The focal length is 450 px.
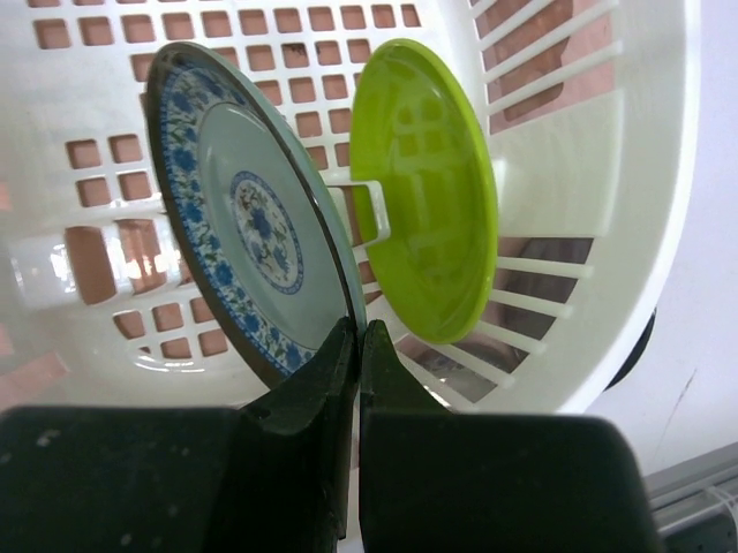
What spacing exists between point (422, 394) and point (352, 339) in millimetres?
41

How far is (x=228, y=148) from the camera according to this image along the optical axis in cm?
18.0

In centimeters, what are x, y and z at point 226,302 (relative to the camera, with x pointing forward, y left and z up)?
(22.7, 7.7, -1.5)

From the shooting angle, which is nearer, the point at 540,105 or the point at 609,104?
the point at 609,104

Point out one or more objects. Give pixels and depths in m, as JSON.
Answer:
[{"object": "teal-blue patterned plate", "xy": [248, 225], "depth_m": 0.197}, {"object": "lime-green plate", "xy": [427, 190], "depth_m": 0.230}]

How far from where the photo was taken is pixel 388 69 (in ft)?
0.714

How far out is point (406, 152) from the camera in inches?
9.33

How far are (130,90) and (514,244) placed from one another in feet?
0.796

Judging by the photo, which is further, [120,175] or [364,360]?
[120,175]

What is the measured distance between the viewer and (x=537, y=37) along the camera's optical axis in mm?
260

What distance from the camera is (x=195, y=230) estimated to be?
220mm

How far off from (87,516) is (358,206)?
0.245m

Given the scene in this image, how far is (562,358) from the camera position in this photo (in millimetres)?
196

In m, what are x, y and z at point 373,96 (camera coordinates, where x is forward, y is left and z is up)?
(0.242, 0.003, 0.095)

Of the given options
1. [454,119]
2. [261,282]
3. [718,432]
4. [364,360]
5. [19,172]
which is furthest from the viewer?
[718,432]

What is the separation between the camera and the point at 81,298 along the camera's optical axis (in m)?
0.226

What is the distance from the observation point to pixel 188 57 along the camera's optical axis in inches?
6.01

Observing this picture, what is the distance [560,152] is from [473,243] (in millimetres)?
95
